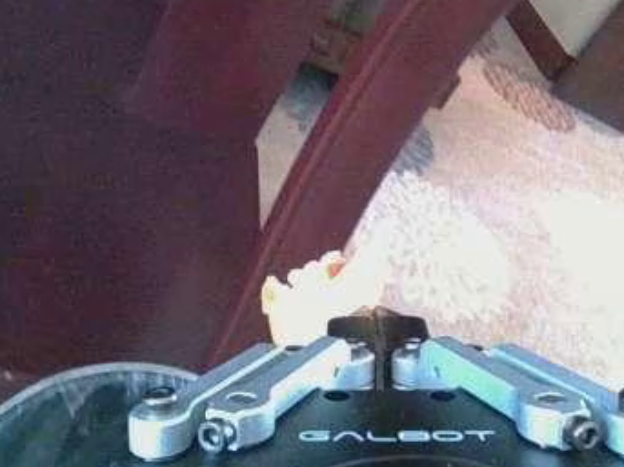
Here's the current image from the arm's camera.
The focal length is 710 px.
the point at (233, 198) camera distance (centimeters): 91
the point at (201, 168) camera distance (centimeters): 92
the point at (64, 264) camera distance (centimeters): 73
